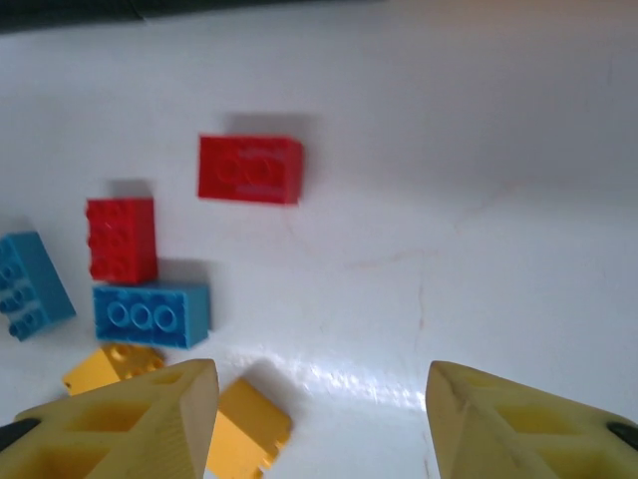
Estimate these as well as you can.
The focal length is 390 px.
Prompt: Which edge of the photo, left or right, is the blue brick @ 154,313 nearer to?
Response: Left.

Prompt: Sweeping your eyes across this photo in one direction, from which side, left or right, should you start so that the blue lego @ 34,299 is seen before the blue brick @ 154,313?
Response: Left.

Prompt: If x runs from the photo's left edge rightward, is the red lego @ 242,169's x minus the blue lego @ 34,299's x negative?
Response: No.

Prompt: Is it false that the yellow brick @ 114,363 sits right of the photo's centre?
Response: Yes.

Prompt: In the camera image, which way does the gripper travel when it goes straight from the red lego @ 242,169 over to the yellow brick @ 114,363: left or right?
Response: Left.

